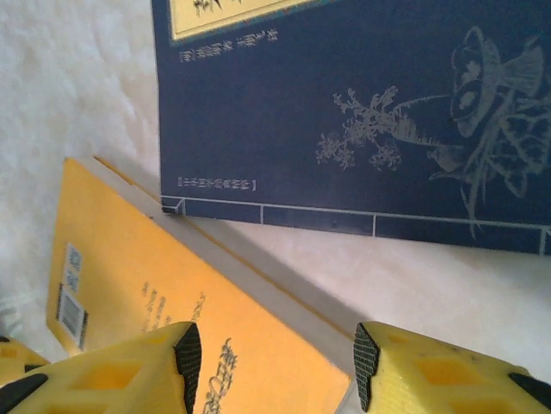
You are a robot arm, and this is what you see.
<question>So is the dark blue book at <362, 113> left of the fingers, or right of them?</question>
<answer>right</answer>
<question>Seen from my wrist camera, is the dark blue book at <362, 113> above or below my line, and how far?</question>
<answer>0.051 metres up</answer>
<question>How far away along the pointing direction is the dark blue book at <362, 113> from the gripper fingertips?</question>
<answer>about 0.054 metres</answer>
